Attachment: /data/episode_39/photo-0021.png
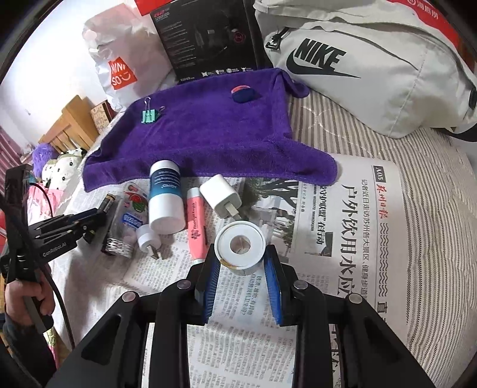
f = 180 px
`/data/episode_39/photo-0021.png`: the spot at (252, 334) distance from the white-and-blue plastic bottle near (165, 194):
5.6 inches
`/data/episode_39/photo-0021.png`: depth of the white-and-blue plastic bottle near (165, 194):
6.5 inches
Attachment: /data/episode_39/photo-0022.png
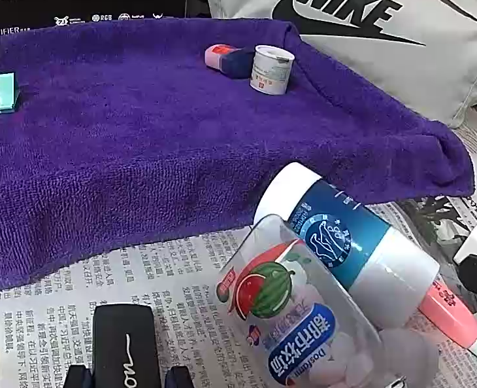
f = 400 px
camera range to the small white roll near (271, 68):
11.4 inches
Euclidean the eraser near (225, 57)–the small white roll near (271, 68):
1.5 inches
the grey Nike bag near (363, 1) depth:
13.5 inches
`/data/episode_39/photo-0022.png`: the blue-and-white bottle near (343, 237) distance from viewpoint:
5.8 inches
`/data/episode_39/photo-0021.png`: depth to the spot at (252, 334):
4.2 inches
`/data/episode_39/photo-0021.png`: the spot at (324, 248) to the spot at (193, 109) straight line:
11.6 inches
